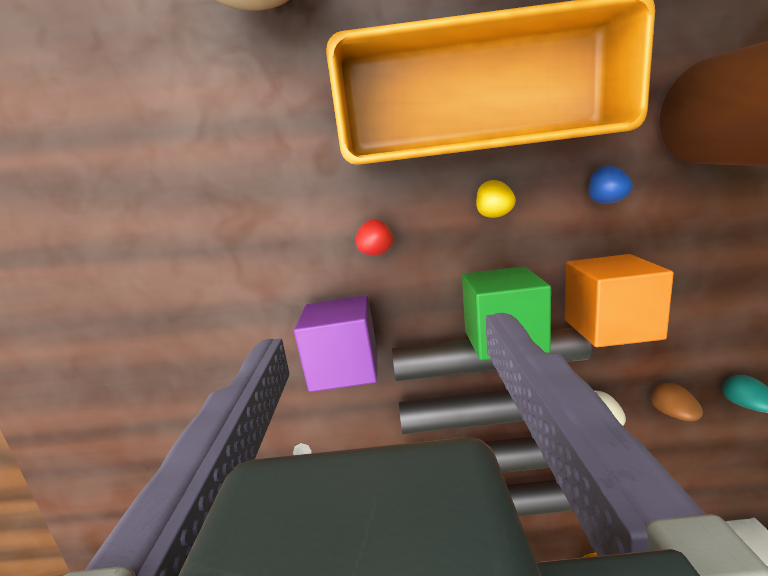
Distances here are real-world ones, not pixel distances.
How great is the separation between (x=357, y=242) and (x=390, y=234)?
24 millimetres

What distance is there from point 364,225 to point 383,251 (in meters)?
0.023

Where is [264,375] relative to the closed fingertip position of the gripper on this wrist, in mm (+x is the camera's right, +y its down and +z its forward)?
(-41, 6, -28)

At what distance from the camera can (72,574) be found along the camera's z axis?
0.230 feet

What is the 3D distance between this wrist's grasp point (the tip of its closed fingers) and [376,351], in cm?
16.0

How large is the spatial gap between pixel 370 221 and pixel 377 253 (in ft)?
0.076

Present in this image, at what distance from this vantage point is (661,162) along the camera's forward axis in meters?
0.295

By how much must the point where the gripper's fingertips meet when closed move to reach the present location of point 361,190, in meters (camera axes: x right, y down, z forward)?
(-0.017, -0.094, 0.131)

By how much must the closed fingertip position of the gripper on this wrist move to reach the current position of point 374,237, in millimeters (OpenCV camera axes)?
(-7, -58, 116)

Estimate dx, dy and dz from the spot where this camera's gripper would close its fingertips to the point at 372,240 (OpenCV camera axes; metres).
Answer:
(-0.008, -0.056, 0.116)

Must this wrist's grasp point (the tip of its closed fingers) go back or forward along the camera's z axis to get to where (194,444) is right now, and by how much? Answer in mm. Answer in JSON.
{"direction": "back", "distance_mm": 63}

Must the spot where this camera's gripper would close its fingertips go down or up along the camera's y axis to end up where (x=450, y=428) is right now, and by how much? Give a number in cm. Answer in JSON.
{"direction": "down", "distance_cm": 9.1}

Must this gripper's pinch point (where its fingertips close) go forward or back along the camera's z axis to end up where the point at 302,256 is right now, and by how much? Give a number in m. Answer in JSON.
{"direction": "forward", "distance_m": 0.145}

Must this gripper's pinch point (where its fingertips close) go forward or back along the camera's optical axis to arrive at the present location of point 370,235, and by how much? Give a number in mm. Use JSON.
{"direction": "forward", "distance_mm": 116}

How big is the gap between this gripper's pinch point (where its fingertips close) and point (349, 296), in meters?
0.159

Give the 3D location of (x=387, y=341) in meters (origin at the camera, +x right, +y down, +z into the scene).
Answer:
(0.003, 0.044, 0.336)

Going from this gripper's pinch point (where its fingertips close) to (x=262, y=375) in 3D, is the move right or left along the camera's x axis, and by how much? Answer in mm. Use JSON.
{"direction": "left", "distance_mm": 41}

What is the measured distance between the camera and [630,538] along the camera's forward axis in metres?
0.069

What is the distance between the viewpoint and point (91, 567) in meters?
0.074

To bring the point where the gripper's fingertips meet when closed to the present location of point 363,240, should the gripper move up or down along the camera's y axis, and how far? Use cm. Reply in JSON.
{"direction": "up", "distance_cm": 5.6}
